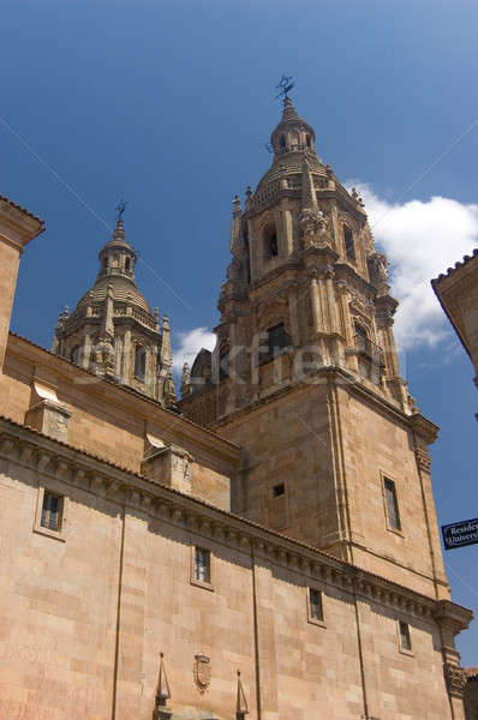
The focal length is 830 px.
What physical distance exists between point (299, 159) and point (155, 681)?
2666cm

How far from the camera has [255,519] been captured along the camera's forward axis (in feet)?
91.6

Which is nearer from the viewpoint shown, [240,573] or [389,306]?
[240,573]

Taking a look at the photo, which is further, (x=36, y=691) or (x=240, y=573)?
(x=240, y=573)

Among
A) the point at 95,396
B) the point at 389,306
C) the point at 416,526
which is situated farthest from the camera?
the point at 389,306

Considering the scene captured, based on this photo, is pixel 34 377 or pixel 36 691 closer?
pixel 36 691

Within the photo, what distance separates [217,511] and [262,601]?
249 cm

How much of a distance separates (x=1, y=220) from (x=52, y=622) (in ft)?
30.1

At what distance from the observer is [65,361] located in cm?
2359

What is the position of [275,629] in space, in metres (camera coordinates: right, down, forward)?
(0.88, 6.49, 20.00)

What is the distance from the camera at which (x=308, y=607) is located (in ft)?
69.9

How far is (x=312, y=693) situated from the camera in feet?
66.3

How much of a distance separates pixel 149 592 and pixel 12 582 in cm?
337

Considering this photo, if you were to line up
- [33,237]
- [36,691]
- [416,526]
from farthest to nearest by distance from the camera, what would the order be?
[416,526] > [33,237] > [36,691]

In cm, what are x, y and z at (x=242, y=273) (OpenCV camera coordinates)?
(13, -373, 3556)

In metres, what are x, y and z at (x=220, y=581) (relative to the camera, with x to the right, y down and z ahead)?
(-0.43, 5.12, 19.20)

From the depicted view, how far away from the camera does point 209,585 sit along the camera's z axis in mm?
18875

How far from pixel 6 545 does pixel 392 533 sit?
51.6ft

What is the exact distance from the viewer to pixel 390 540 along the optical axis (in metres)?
27.4

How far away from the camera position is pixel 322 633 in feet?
70.1

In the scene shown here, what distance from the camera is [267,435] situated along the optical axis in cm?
2916

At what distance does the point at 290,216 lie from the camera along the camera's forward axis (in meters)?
34.7

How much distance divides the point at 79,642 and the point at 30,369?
30.5ft
